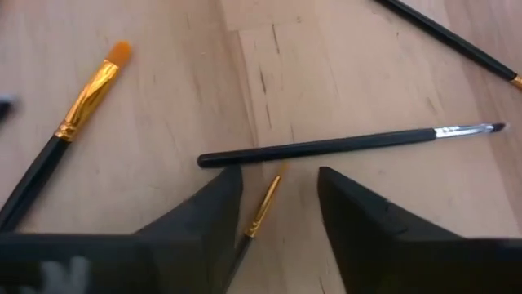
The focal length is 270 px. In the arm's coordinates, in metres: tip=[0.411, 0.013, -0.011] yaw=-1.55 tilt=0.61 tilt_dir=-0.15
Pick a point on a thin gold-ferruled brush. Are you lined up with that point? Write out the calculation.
Thin gold-ferruled brush: pixel (263, 207)
Where the gripper would land if lowered straight down: (284, 193)
Gap right in the image ≈ -0.009 m
Gap up in the image ≈ -0.006 m
Image right, in the arm's axes = (cos(yaw), sin(yaw)) = (cos(-1.55), sin(-1.55)) = (0.021, -1.000)
Image up, in the arm's axes = (-sin(yaw), cos(yaw)) = (1.000, 0.021)
Move = gap right × image right + gap up × image up = -0.009 × (0.021, -1.000) + (-0.006) × (1.000, 0.021) = (-0.006, 0.009) m
Goal = tip + move = (0.411, 0.013) + (-0.006, 0.009) = (0.405, 0.022) m
Length of the move = √((-0.006)² + 0.009²) = 0.011 m
Lined up (within 0.02 m)? 0.011 < 0.02, so yes
